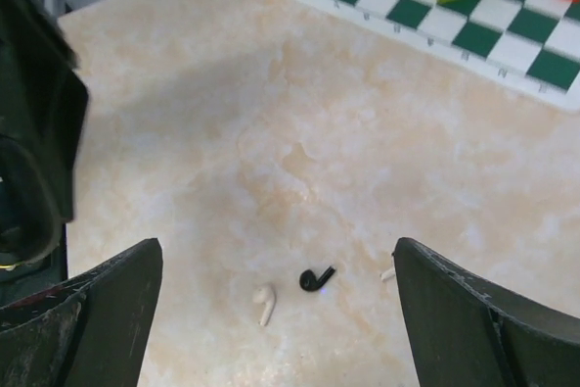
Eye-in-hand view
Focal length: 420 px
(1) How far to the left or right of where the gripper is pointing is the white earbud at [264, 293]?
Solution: 0.016 metres left
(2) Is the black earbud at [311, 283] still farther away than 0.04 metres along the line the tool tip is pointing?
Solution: Yes
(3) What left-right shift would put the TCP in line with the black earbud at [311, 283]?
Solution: 0.022 metres right
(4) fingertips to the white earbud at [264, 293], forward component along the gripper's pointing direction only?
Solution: 0.078 metres
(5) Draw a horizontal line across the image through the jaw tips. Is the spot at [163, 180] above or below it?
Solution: Above
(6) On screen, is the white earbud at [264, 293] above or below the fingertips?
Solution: Below
